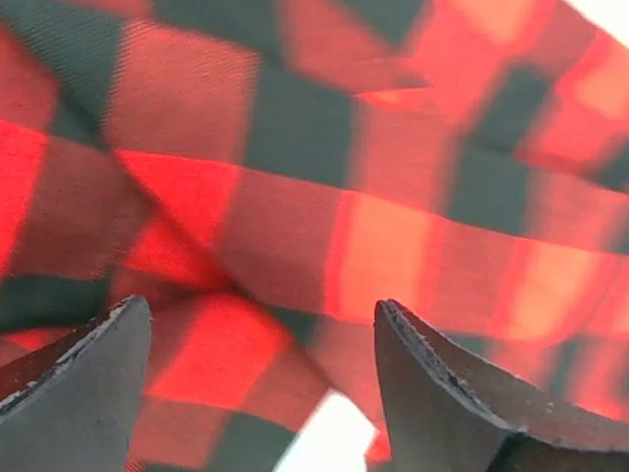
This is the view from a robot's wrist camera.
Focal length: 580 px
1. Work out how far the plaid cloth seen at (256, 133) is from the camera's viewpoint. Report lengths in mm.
150 millimeters
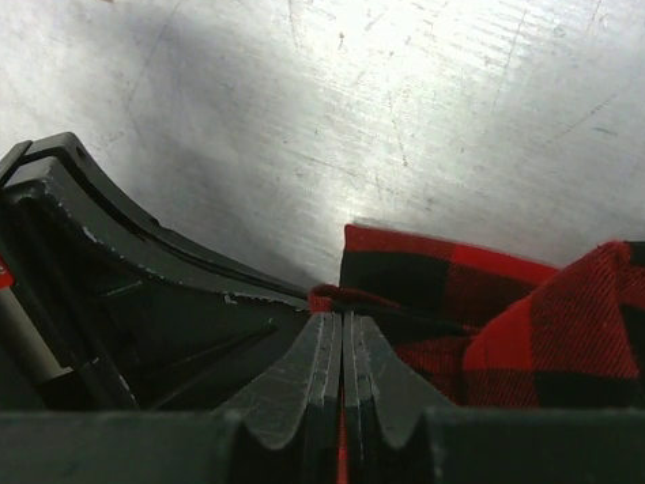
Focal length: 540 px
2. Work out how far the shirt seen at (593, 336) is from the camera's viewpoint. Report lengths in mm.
137 millimeters
